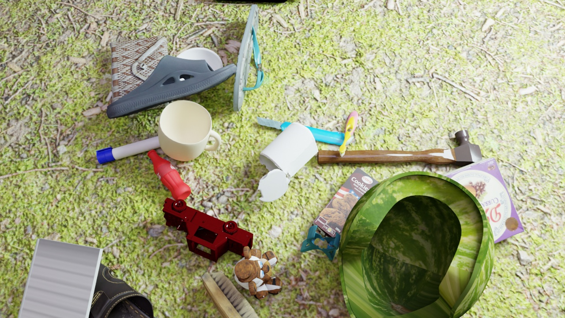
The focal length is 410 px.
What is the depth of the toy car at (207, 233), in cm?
72.1
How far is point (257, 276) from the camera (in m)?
0.645
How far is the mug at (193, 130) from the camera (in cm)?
78.4
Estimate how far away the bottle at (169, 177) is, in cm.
78.5
